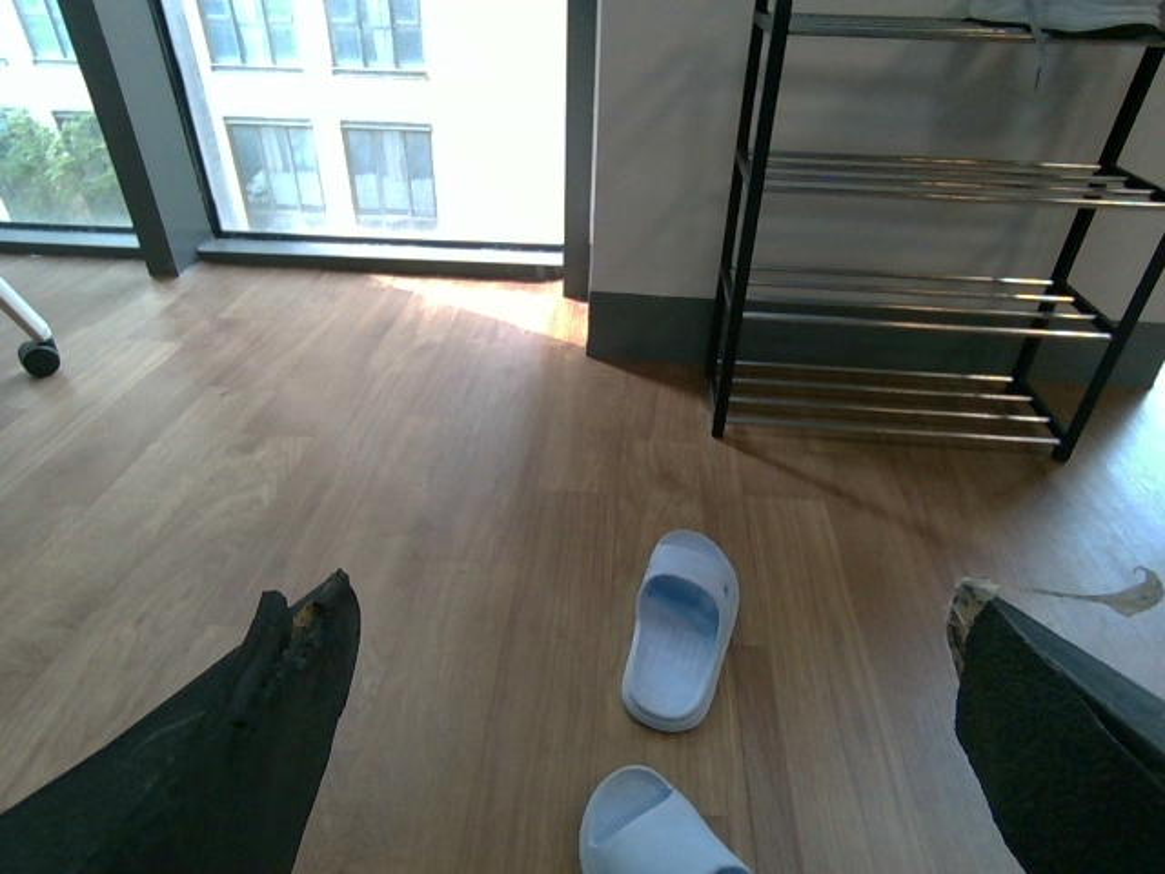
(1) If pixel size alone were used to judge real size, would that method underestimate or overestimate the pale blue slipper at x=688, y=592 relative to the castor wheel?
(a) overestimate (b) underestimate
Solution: a
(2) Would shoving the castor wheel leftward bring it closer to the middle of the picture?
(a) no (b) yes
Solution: a
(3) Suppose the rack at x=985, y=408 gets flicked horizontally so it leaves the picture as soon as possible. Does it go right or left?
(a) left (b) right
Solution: b
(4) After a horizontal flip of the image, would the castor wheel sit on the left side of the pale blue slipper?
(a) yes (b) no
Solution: b
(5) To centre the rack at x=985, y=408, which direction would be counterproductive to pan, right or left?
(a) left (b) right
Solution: a
